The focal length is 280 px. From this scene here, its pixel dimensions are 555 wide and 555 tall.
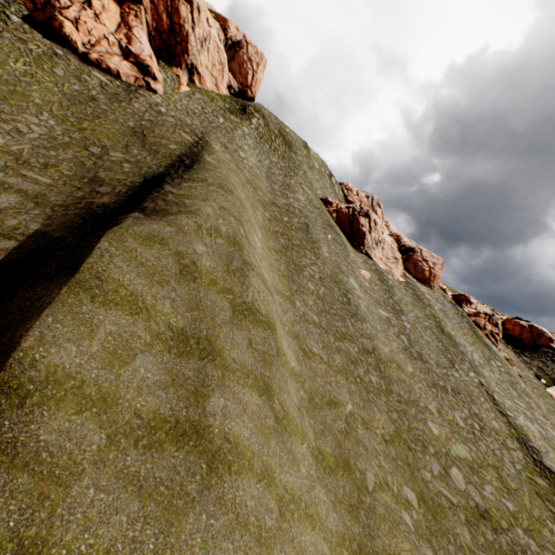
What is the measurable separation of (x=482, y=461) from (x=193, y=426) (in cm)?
2495

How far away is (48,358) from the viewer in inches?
313

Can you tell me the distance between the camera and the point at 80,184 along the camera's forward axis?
18766mm

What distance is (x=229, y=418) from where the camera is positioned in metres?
9.98

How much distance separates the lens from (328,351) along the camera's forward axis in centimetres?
2106

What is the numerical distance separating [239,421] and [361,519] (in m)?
8.90

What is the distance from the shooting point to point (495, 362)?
37438 mm

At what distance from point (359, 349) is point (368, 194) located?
179 feet

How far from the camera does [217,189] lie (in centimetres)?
2047

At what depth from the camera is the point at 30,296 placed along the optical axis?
358 inches

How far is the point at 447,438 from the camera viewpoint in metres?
22.0

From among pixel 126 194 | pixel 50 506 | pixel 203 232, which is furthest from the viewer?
pixel 126 194

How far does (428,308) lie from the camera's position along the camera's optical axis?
3953 centimetres

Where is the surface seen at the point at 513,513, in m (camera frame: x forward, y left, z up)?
(19.55, -16.65, -16.65)

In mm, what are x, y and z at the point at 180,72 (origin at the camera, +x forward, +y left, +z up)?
(39469, 13752, 29170)

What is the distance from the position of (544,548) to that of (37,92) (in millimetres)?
50739

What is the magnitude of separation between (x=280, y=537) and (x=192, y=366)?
6313mm

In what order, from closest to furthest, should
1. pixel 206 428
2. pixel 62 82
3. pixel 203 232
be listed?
pixel 206 428, pixel 203 232, pixel 62 82

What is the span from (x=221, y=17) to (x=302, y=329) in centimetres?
5258

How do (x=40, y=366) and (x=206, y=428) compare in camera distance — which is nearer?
(x=40, y=366)

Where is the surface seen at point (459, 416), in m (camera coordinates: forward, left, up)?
(25.00, -16.37, -12.54)

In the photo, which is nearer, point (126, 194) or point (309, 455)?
point (309, 455)

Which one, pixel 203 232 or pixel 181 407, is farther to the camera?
pixel 203 232
